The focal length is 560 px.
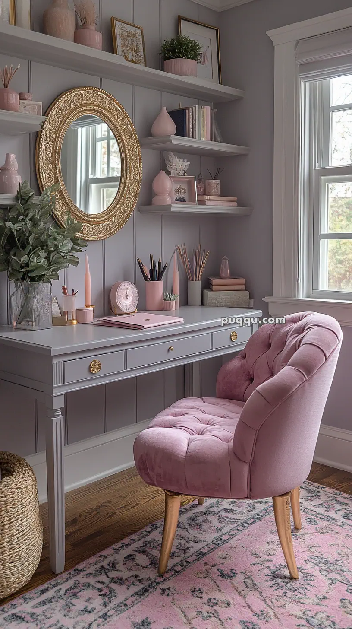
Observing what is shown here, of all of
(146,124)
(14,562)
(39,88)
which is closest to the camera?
(14,562)

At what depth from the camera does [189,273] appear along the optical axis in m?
3.17

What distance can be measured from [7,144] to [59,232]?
48cm

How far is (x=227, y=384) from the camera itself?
254 cm

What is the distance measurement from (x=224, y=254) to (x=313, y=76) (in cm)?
108

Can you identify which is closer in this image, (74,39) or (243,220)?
(74,39)

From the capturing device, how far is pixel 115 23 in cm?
268

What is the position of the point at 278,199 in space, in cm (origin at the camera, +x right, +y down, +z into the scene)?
(56, -62, 305)

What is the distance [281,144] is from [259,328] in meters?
1.13

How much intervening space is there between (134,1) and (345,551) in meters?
2.69

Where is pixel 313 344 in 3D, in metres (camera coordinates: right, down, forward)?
(0.46, 0.10, 1.89)

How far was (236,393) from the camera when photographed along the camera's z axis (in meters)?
2.51

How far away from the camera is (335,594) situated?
1.89m

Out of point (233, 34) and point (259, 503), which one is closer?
point (259, 503)

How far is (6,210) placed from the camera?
2295 millimetres

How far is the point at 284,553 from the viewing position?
197 cm

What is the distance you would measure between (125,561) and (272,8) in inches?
111

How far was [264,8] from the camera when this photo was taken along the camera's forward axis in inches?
120

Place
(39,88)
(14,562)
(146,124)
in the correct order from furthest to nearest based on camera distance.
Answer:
(146,124)
(39,88)
(14,562)

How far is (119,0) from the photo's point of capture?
2.73 meters

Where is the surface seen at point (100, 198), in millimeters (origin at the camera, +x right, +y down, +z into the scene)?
(-362, -555, 2703)

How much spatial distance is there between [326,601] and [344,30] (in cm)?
247

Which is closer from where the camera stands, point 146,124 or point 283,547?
point 283,547
